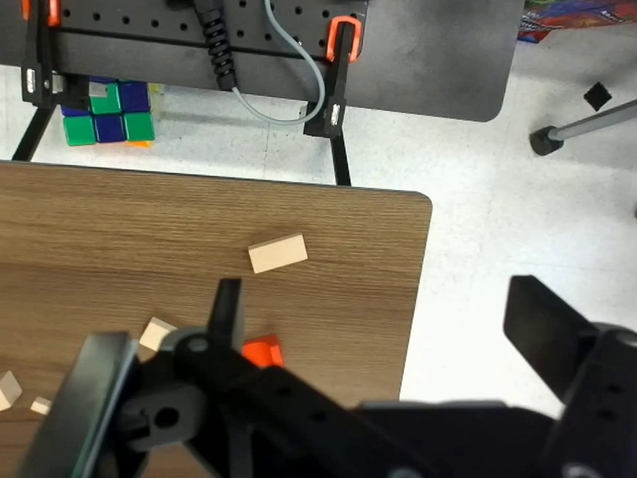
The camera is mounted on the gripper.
distance the outlying block at (279,252) to pixel (594,265): 1.28 m
farther from lens, pixel (8,263) or pixel (495,342): pixel (495,342)
the outlying block at (279,252) camera range: 0.53 m
line length pixel (281,287) to pixel (532,259): 1.12 m
pixel (281,287) distance from viewpoint: 0.55 m
depth reading for pixel (532,259): 1.45 m
more remote of pixel (594,265) and pixel (12,92): pixel (594,265)
